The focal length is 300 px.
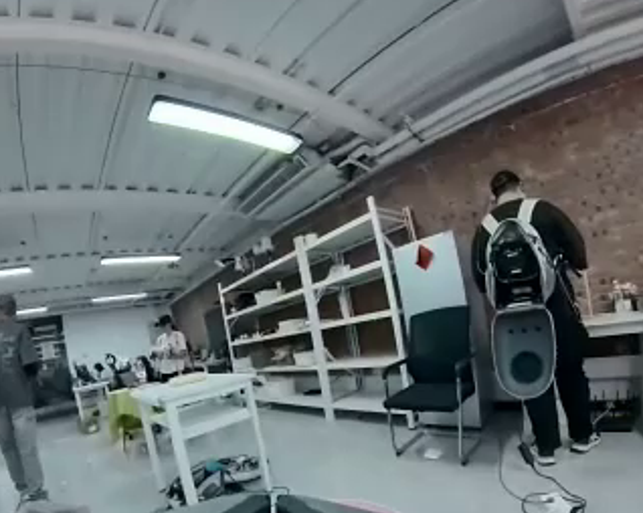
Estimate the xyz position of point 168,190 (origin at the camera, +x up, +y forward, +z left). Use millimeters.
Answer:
(817, 3322, 1695)

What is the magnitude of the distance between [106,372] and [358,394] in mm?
4197

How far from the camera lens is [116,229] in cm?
364.1

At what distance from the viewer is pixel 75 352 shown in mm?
4018

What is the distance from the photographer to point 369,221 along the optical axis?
2.681 meters

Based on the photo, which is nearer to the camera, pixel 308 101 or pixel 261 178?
pixel 308 101

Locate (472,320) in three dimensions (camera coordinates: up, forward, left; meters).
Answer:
(-0.410, 2.106, -1.089)

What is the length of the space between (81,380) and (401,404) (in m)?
5.031

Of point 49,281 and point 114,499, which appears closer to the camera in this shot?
point 114,499

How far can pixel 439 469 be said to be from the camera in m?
1.467

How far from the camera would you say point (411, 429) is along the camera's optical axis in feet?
7.049

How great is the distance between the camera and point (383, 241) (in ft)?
8.371

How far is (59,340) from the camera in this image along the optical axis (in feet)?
13.345

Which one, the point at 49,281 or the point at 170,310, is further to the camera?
the point at 170,310

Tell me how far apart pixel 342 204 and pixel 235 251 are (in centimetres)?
229.6

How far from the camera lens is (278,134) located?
92.31 inches

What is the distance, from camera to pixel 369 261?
10.907ft

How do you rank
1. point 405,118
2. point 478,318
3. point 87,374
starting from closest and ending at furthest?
point 478,318, point 405,118, point 87,374

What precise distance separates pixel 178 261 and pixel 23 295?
2906 millimetres

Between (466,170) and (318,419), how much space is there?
8.941 ft

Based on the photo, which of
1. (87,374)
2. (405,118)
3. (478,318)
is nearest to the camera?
(478,318)

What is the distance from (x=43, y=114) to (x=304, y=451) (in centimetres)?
324.2

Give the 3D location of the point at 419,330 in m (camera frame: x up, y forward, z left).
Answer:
(-0.509, 2.170, -0.722)
